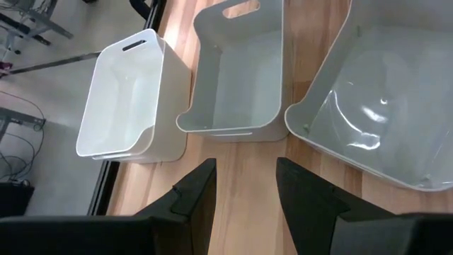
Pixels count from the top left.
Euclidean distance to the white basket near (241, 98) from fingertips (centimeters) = 25.9
